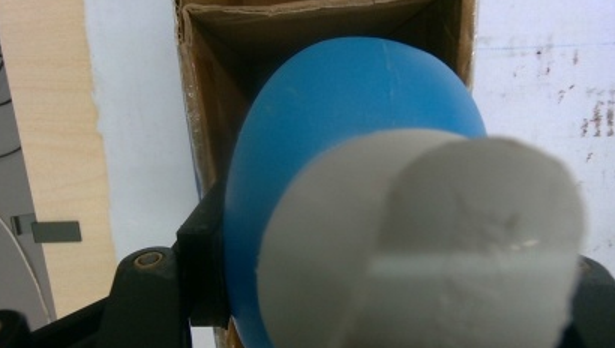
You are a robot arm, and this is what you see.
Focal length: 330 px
Prompt: Does the photo show a blue bottle? (Y/N)
Response: Y

Prompt: Work out how far pixel (347, 165) is from the camera's viewpoint. Reply in plain English.
Response: The estimated depth of pixel (347, 165) from the camera is 6.4 cm.

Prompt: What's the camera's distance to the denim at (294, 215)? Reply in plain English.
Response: I don't see any denim in this image.

